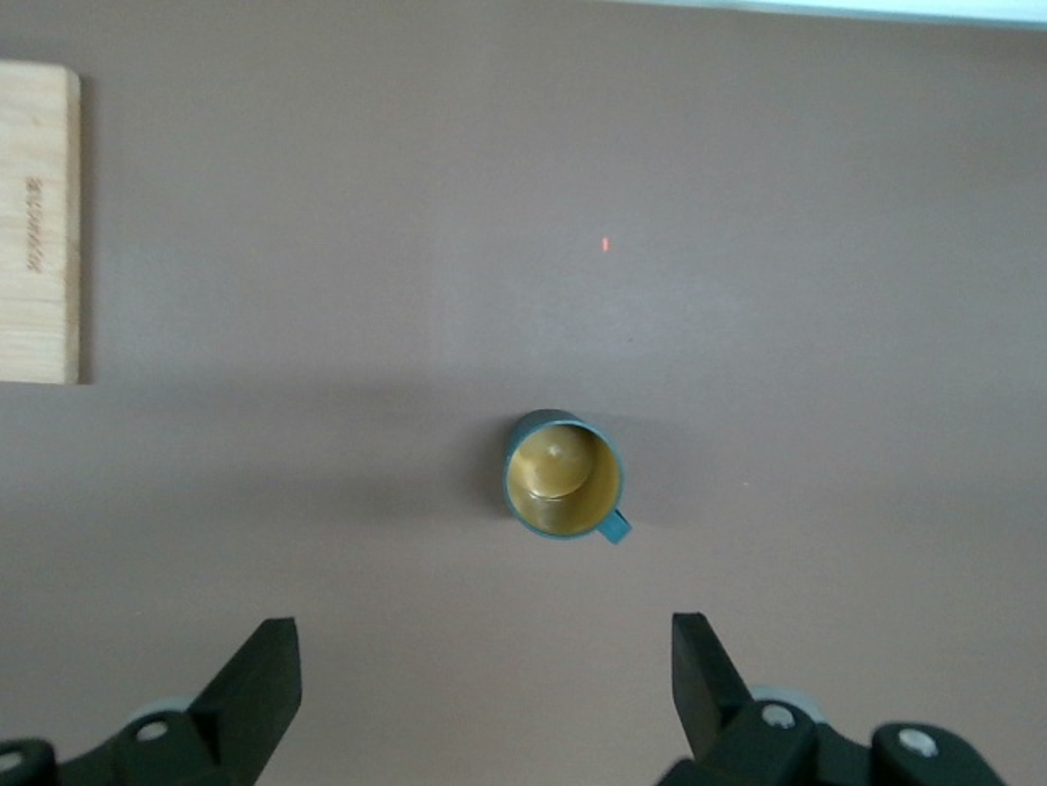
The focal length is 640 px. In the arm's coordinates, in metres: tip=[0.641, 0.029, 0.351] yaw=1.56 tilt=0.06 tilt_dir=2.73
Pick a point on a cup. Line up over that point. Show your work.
Cup: pixel (561, 475)
Spot straight below the gripper: (500, 441)
Offset right in the picture ≈ 0.050 m
Offset up in the picture ≈ -0.028 m
Picture right, in the arm's axes = (cos(yaw), sin(yaw)) = (cos(1.56), sin(1.56)) = (0.011, 1.000)
Picture up, in the arm's axes = (-sin(yaw), cos(yaw)) = (-1.000, 0.011)
Move = offset right × picture right + offset up × picture up = 0.050 × (0.011, 1.000) + (-0.028) × (-1.000, 0.011) = (0.029, 0.050) m
Target = tip + move = (0.641, 0.029) + (0.029, 0.050) = (0.670, 0.079) m
Distance to move = √(0.029² + 0.050²) = 0.058 m
Lined up before the move (within 0.02 m)? 0.058 ≥ 0.02, so no
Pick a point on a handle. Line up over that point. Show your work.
Handle: pixel (615, 528)
Spot straight below the gripper: (500, 441)
Offset right in the picture ≈ 0.082 m
Offset up in the picture ≈ -0.052 m
Picture right, in the arm's axes = (cos(yaw), sin(yaw)) = (cos(1.56), sin(1.56)) = (0.011, 1.000)
Picture up, in the arm's axes = (-sin(yaw), cos(yaw)) = (-1.000, 0.011)
Move = offset right × picture right + offset up × picture up = 0.082 × (0.011, 1.000) + (-0.052) × (-1.000, 0.011) = (0.053, 0.081) m
Target = tip + move = (0.641, 0.029) + (0.053, 0.081) = (0.694, 0.110) m
Distance to move = √(0.053² + 0.081²) = 0.097 m
Lined up before the move (within 0.02 m)? 0.097 ≥ 0.02, so no
